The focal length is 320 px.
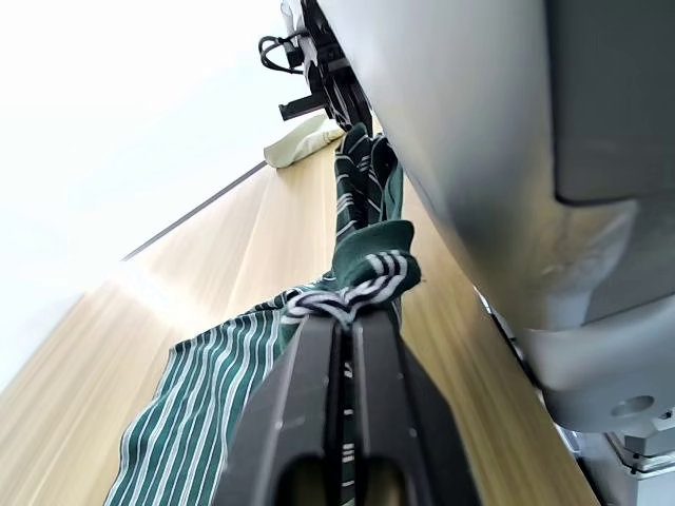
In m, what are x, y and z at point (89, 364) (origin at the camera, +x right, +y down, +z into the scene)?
(-0.392, 0.138, 0.492)

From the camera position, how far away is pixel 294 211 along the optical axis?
48.5cm

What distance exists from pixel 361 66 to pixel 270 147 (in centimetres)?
55.2

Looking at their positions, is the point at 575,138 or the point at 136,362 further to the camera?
the point at 136,362

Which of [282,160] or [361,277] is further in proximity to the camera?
[282,160]

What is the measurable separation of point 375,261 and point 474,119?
0.049m

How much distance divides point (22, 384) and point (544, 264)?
846mm

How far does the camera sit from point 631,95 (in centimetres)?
6.4

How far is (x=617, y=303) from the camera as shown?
98 mm

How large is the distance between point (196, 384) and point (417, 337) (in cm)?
20.4

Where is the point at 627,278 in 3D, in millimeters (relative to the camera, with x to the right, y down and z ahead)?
(82, 1, 92)

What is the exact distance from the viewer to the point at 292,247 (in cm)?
41.0

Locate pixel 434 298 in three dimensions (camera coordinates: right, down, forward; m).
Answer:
(0.071, 0.019, 0.247)

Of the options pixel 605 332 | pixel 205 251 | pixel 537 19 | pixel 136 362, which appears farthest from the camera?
pixel 205 251

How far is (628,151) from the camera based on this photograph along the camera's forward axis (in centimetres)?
7.1

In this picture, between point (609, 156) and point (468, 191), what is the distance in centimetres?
4.4

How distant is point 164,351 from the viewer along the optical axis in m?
0.399

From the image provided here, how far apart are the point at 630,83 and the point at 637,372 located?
0.124 meters

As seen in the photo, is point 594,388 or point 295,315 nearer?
point 295,315

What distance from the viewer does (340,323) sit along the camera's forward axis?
0.080 m

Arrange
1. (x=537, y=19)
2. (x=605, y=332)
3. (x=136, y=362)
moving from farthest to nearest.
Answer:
(x=136, y=362), (x=605, y=332), (x=537, y=19)

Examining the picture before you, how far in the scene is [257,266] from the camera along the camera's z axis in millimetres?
422

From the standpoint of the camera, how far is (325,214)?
0.429 meters
